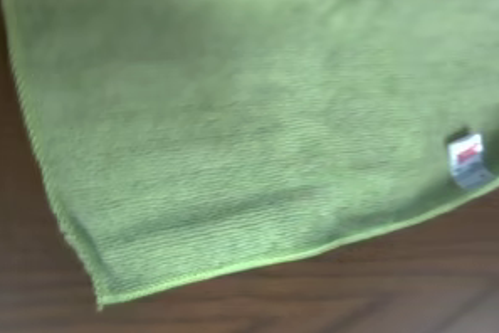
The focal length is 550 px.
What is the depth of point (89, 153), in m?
0.233
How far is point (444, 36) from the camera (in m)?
0.315
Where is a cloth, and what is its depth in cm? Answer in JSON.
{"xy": [257, 74], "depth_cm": 26.4}
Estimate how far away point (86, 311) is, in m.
0.240
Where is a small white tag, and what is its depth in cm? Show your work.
Location: (471, 175)
Edges: (462, 140), (476, 187)
Size in pixels = sqrt((476 - 462)^2 + (187 - 140)^2) = 49 px
Physical size ≈ 2.9 cm
Depth = focal length * physical size / size in pixels = 550 * 2.9 / 49 = 32.6 cm
